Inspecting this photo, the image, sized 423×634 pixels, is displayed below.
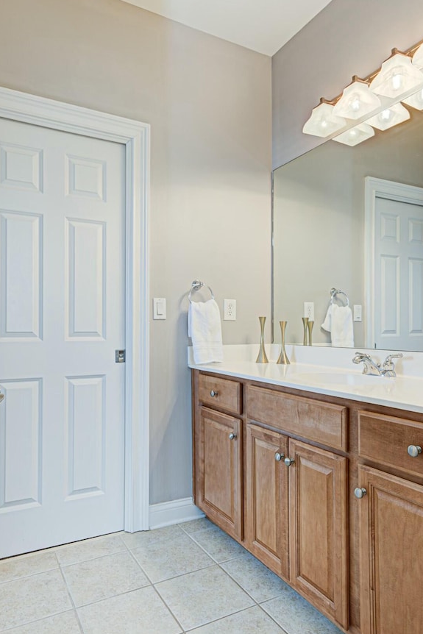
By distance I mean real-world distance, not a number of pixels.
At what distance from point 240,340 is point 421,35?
1.58 m

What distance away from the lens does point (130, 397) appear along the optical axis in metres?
2.13

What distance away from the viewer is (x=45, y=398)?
6.50 ft

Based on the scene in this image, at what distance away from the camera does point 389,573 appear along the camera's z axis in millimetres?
1163

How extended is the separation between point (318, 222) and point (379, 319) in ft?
2.15

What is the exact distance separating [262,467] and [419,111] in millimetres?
1555

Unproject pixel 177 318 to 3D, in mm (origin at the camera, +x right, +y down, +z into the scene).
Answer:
(-178, 6, 2249)

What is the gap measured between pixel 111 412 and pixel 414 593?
4.84 feet

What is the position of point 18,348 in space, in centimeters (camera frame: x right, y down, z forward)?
(-88, 14, 193)

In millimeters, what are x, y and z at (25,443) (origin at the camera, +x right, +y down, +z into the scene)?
(-851, 577, 1937)

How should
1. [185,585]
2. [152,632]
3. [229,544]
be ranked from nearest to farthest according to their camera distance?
[152,632]
[185,585]
[229,544]

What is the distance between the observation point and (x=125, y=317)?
216cm

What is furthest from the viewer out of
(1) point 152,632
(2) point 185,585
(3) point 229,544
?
(3) point 229,544

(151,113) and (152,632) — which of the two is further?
(151,113)

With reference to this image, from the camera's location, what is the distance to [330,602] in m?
1.35

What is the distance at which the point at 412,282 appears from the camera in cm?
173

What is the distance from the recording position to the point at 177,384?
2253 mm

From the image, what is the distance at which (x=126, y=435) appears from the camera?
2.14 m

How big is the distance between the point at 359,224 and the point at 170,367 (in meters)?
1.16

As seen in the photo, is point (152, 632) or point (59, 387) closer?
point (152, 632)

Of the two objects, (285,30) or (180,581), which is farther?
(285,30)

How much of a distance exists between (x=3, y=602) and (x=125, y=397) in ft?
3.10

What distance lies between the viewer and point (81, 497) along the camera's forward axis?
6.73 feet
